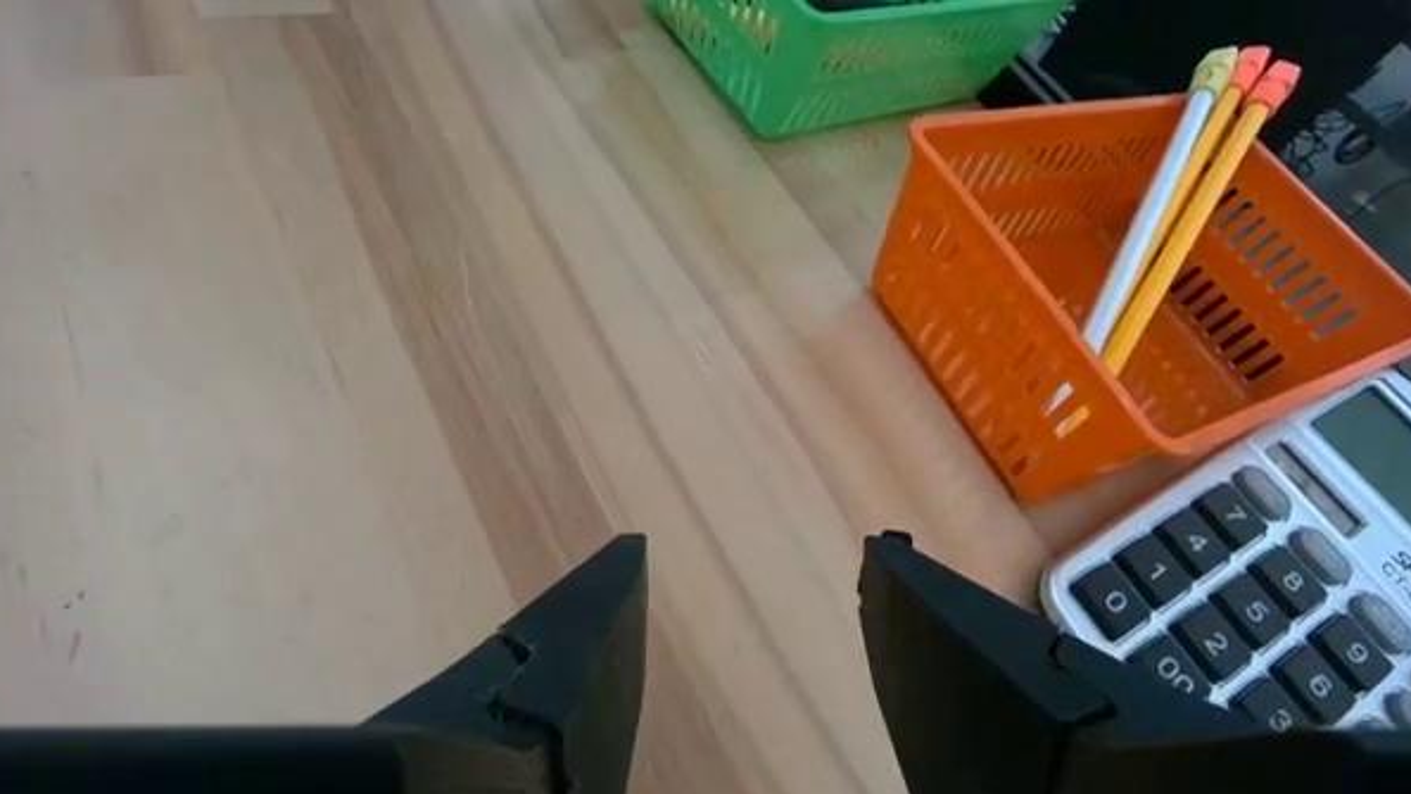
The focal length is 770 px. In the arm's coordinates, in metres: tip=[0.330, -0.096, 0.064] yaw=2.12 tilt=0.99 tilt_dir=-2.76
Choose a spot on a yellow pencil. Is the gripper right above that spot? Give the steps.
Yellow pencil: pixel (1274, 86)
Going straight down, the gripper lands at: (652, 705)
Offset right in the image ≈ 0.197 m
Offset up in the image ≈ 0.202 m
Image right, in the arm's axes = (cos(yaw), sin(yaw)) = (cos(2.12), sin(2.12)) = (-0.522, 0.853)
Image up, in the arm's axes = (-sin(yaw), cos(yaw)) = (-0.853, -0.522)
Move = offset right * image right + offset up * image up = 0.197 * (-0.522, 0.853) + 0.202 * (-0.853, -0.522) = (-0.275, 0.063) m
Target = tip + move = (0.330, -0.096) + (-0.275, 0.063) = (0.055, -0.033) m
Length of the move = sqrt((-0.275)^2 + 0.063^2) = 0.282 m
Lined up (within 0.02 m)? 0.282 >= 0.02, so no
